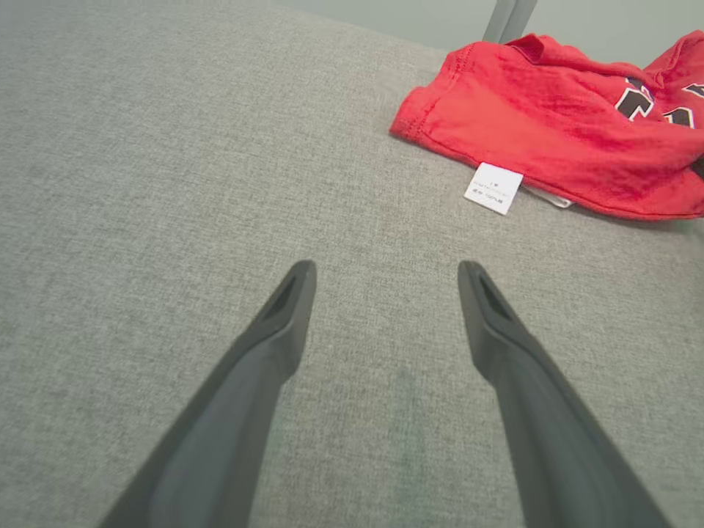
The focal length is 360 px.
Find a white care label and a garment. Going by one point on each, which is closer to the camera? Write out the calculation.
White care label: pixel (495, 182), depth ≈ 20.7 cm
Garment: pixel (543, 112), depth ≈ 24.1 cm
Depths: 20.7 < 24.1
Closer: white care label
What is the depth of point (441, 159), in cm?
21.8
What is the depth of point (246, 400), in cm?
6.7
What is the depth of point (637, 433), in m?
0.143
